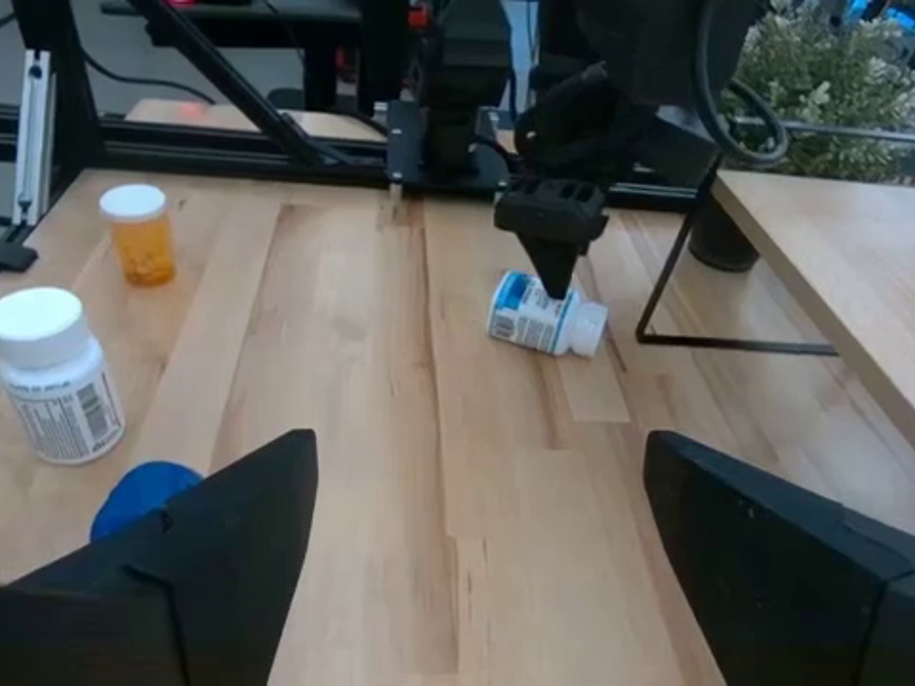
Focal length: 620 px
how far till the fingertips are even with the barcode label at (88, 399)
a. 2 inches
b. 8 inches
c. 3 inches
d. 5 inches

b. 8 inches

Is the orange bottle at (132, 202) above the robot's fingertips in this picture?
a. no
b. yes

b. yes

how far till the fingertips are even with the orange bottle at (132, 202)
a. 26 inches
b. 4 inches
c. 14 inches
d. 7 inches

c. 14 inches

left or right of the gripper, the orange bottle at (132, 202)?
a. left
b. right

a. left

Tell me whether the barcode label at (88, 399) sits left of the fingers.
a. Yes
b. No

a. Yes

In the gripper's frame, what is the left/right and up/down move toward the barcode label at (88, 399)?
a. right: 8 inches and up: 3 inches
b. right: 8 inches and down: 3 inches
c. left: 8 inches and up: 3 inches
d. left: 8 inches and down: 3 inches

d. left: 8 inches and down: 3 inches

